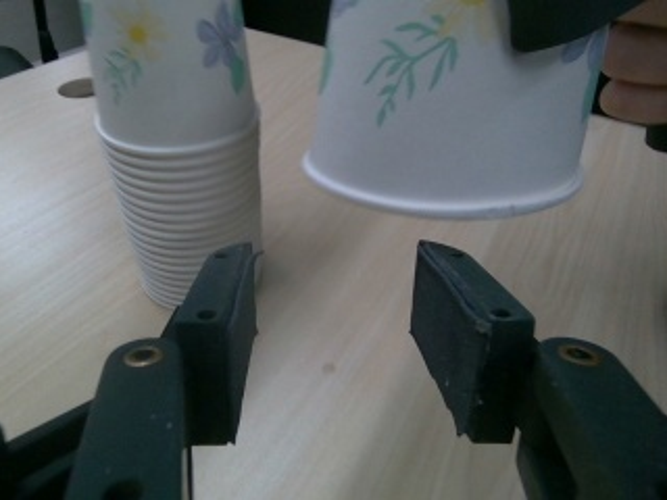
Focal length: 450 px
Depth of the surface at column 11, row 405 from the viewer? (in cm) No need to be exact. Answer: 19 centimeters
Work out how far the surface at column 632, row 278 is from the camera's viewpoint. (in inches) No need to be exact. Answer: 12 inches
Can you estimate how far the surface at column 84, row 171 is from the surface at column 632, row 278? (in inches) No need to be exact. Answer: 15 inches
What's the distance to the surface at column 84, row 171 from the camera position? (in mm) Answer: 329 millimeters
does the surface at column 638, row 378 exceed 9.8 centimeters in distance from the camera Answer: Yes
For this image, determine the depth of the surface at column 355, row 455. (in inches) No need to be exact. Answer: 8 inches
